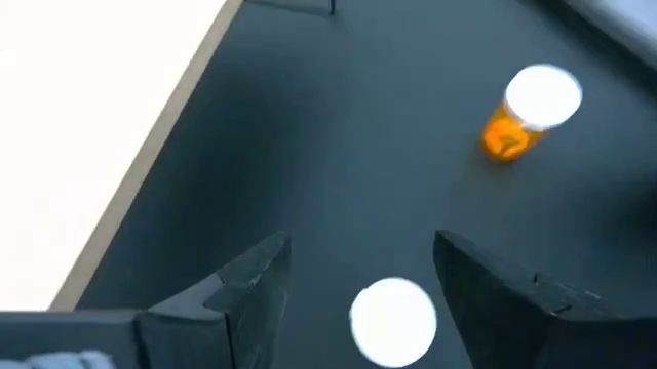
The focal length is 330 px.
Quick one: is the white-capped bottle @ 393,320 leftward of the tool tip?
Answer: No.
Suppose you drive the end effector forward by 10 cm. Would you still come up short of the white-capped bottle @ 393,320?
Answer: No.
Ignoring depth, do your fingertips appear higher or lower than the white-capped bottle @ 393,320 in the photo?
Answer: Higher.
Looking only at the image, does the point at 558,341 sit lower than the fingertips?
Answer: Yes.
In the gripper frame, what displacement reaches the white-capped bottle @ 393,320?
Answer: 2.4 cm to the right, 7.6 cm down, 4.7 cm forward.
